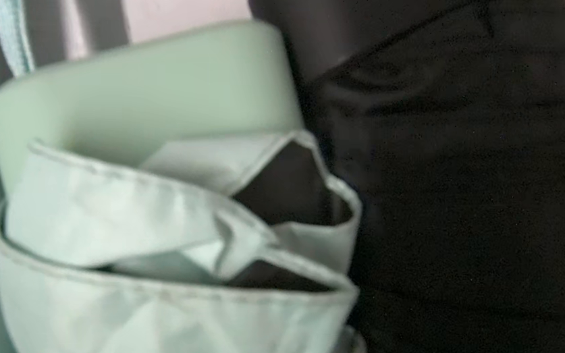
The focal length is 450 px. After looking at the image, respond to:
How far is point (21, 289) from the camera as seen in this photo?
0.196 feet

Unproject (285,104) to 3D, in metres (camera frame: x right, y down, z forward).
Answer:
(0.000, -0.010, 0.078)

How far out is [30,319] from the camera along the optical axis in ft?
0.20

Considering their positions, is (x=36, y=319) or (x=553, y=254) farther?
(x=553, y=254)

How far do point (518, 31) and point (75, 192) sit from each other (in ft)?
0.25

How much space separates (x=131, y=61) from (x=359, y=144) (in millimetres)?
42

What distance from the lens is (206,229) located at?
6.0 centimetres

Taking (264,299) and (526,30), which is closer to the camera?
(264,299)

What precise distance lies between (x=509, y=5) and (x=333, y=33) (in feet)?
0.09

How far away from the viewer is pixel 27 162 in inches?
2.43

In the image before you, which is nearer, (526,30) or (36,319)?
(36,319)

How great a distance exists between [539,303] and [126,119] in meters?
0.07

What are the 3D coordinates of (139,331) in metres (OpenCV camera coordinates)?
(-0.020, 0.020, 0.058)

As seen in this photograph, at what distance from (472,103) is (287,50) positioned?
3.3cm

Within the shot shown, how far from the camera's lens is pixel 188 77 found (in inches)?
2.84

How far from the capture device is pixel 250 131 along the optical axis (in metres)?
0.07

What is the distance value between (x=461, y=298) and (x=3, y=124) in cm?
8.2

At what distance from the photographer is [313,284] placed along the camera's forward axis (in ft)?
0.22

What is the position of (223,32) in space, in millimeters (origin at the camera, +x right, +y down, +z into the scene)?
(-10, -21, 76)

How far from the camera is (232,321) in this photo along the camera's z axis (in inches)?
2.37

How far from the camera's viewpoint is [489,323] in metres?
0.09
